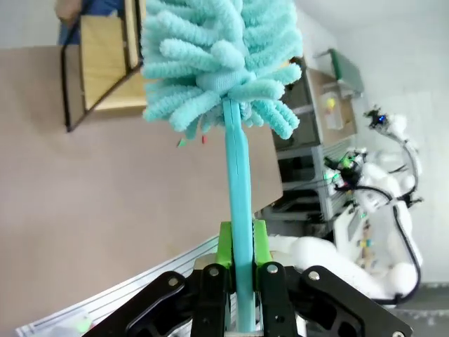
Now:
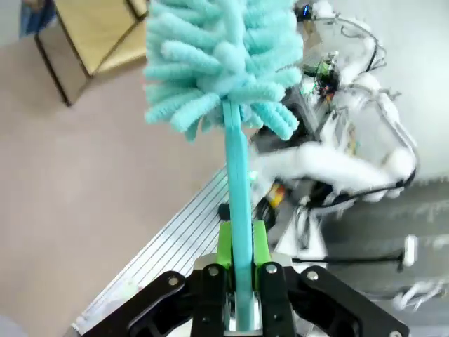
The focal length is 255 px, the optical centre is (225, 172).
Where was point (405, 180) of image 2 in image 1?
[400, 298]
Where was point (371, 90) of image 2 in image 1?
[390, 194]
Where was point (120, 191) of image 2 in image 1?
[93, 231]
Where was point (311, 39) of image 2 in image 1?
[345, 129]
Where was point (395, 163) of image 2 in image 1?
[394, 278]
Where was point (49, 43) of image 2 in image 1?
[72, 61]
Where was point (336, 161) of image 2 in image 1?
[333, 263]
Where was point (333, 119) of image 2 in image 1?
[349, 213]
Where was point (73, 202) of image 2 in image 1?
[43, 224]
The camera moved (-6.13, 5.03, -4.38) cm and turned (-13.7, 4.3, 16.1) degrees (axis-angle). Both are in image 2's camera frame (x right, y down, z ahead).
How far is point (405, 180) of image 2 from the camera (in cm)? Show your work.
Same point in image 1: (400, 298)
Lens distortion: too large to triangulate
Depth by eye ≈ 71.8 cm
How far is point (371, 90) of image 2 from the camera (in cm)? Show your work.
Same point in image 1: (390, 194)
Lens distortion: too large to triangulate
Depth by eye ≈ 92.9 cm
